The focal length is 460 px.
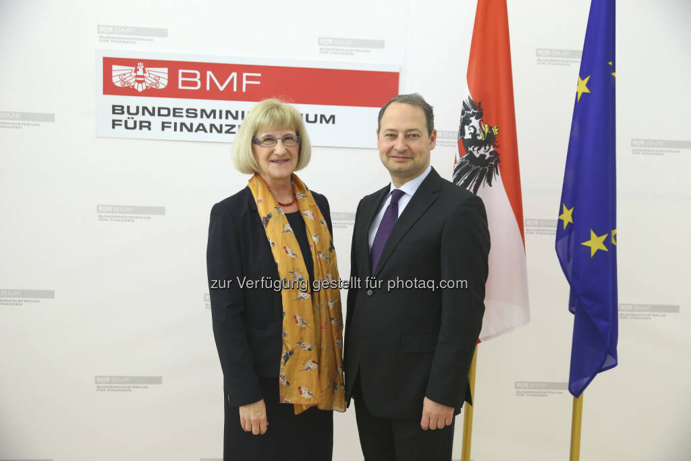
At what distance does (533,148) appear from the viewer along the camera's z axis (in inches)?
109

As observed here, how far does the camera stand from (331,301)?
1.79m

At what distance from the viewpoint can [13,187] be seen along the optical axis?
106 inches

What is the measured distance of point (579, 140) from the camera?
209 centimetres

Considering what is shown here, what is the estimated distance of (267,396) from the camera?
1699 mm

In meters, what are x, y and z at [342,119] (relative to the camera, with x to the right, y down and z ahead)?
(-0.02, -0.66, 2.70)

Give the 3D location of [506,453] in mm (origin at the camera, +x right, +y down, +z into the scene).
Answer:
(1020, 1416, 2893)

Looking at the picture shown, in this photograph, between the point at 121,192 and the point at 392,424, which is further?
the point at 121,192

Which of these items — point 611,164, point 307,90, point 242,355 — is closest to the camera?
point 242,355

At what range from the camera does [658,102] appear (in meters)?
2.77

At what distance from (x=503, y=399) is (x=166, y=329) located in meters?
2.14

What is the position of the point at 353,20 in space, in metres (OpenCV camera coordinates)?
(0.05, -1.23, 2.67)

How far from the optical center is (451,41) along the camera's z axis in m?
2.70

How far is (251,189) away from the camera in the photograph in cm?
175

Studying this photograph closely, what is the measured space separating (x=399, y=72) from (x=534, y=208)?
116 cm

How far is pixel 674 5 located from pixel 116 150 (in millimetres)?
3448

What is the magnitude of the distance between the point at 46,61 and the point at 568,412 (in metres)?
3.81

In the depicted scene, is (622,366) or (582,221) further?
(622,366)

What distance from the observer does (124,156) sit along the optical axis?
107 inches

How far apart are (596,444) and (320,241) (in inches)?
95.5

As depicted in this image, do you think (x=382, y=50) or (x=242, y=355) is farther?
(x=382, y=50)

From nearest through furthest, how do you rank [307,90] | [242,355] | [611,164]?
[242,355] → [611,164] → [307,90]

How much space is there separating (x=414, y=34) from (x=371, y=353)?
1.92 m
